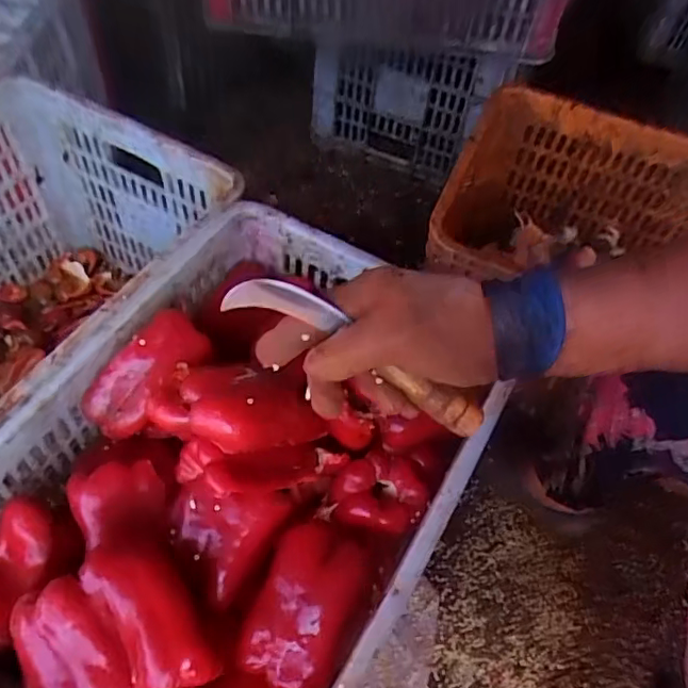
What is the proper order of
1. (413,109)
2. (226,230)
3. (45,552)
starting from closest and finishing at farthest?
(45,552) → (226,230) → (413,109)

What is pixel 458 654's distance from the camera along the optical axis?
68.6cm

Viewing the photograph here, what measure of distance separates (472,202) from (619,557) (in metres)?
0.56

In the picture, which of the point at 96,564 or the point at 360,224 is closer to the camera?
the point at 96,564

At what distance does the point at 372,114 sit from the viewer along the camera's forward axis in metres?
1.13

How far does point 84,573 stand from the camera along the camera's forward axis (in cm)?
43.4

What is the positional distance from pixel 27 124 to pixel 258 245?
342 mm

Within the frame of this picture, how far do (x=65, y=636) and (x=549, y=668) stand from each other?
55.0cm

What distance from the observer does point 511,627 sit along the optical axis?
709 millimetres

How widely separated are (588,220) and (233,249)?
581mm

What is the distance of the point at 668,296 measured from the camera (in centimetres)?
35.2

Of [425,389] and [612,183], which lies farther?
[612,183]

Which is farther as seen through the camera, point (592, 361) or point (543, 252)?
point (543, 252)

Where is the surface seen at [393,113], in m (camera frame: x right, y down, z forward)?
(0.088, -0.402, 1.134)

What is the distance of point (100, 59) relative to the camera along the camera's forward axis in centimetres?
104.1

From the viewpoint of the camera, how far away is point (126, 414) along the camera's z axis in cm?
54.7

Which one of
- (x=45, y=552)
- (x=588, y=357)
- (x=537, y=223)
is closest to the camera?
(x=588, y=357)

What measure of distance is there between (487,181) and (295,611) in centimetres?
72.2

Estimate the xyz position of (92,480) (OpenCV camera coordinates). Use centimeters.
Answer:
(-21.1, 11.6, 50.2)

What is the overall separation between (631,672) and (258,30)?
1010 millimetres

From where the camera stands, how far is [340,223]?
1.14 meters

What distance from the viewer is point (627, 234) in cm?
97.1

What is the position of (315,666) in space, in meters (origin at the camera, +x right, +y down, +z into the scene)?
(-0.022, 0.253, 0.452)
